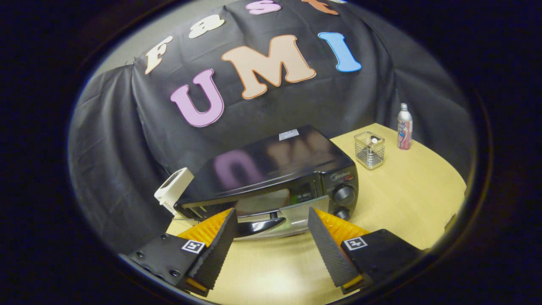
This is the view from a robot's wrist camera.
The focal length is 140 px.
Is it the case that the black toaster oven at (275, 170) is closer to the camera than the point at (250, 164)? Yes.
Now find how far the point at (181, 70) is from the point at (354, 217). 992 mm.
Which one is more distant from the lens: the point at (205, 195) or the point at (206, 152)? The point at (206, 152).
